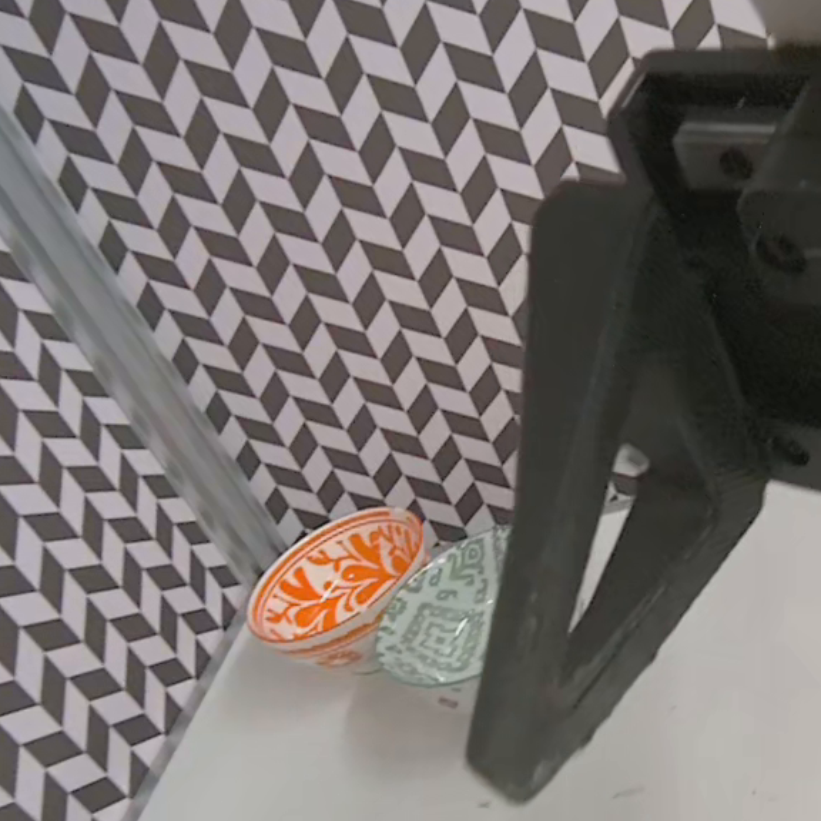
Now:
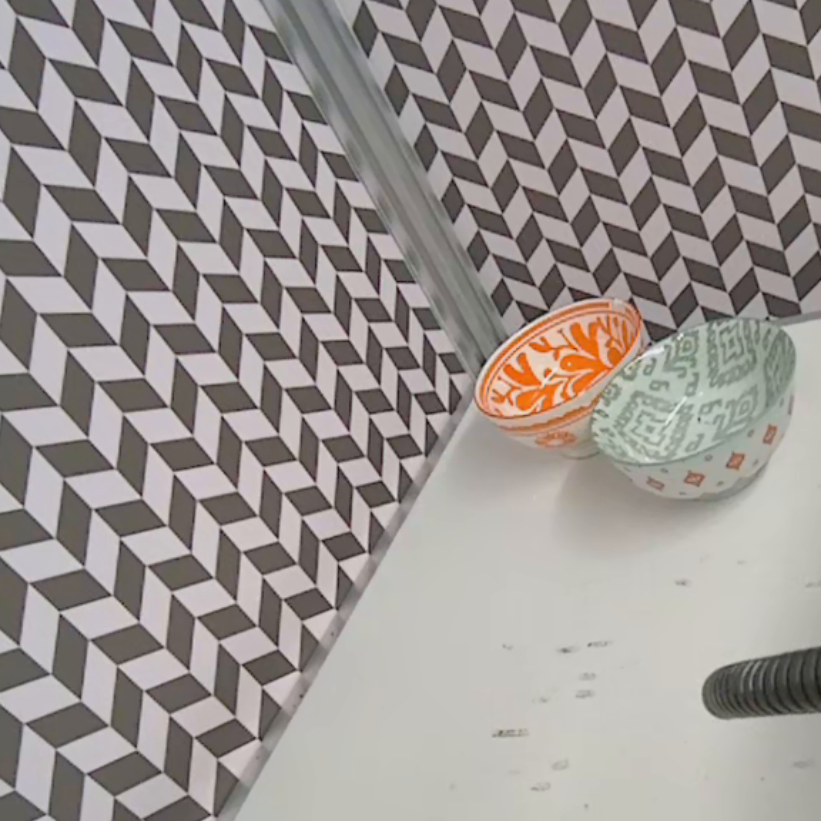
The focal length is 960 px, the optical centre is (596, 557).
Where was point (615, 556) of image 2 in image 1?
[410, 779]
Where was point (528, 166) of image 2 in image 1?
[297, 376]
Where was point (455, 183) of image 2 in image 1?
[220, 395]
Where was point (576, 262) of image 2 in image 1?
[355, 468]
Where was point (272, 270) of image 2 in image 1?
[6, 497]
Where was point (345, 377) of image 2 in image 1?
[97, 604]
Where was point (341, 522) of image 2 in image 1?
[95, 767]
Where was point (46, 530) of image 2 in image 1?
out of view
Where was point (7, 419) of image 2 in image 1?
out of view
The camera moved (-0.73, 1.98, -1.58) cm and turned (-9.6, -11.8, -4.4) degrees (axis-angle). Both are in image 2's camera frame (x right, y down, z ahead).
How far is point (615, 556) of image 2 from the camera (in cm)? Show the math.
Same point in image 1: (410, 779)
Lens distortion: small, but non-square pixels can throw off triangulation
Estimated depth ≈ 52.6 cm
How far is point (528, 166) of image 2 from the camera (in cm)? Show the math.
Same point in image 1: (297, 376)
Lens distortion: small, but non-square pixels can throw off triangulation
Estimated depth ≈ 67.2 cm
